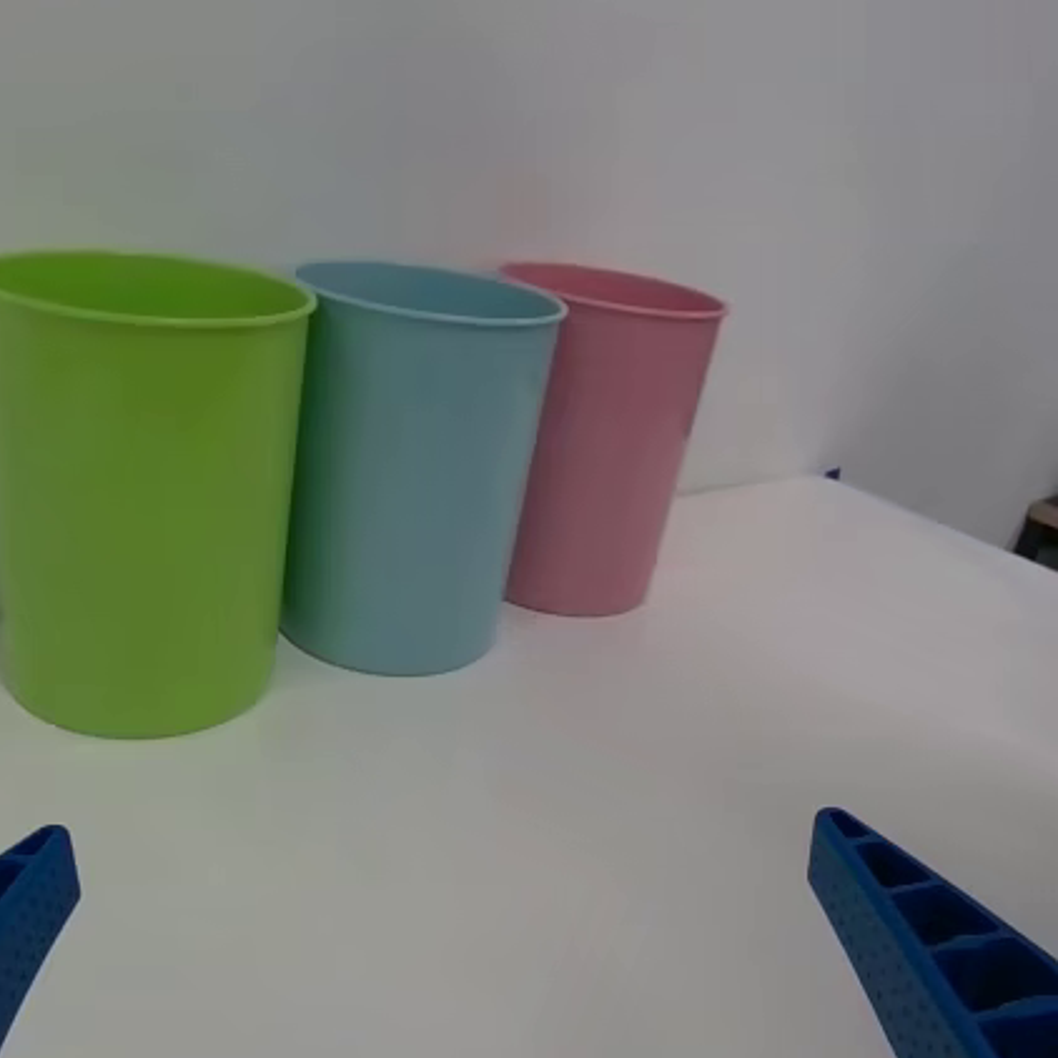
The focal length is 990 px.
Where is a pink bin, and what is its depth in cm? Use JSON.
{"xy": [625, 382], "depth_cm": 63.9}
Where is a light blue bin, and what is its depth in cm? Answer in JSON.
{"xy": [417, 439], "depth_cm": 54.4}
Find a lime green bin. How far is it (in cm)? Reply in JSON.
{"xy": [141, 460], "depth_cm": 45.2}
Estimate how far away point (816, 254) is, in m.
0.935
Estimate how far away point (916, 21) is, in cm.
87.3
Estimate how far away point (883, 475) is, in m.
1.202
